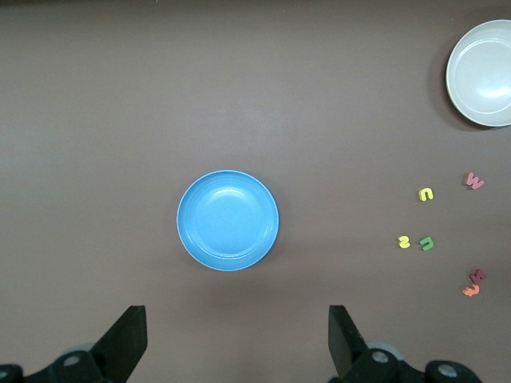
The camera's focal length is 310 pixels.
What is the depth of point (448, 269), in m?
0.63
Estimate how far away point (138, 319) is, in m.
0.14
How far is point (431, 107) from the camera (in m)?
0.61
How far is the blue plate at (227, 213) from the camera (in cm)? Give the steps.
True span ~ 19.7 cm
Edges: (176, 220), (278, 220)
Apparent span = 278 - 176 = 102 px
Depth = focal length * true span / apparent span = 310 * 19.7 / 102 = 59.9 cm
